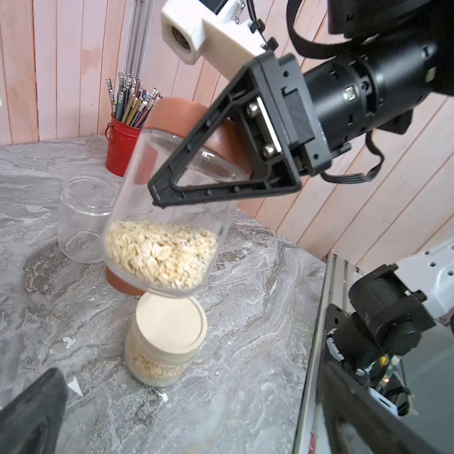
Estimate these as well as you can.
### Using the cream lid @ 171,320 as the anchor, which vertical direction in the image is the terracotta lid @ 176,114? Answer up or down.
up

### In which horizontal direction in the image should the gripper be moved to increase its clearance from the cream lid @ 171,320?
right

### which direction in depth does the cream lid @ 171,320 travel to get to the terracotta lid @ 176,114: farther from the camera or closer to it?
closer

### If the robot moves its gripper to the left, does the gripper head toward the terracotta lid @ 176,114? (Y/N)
Y

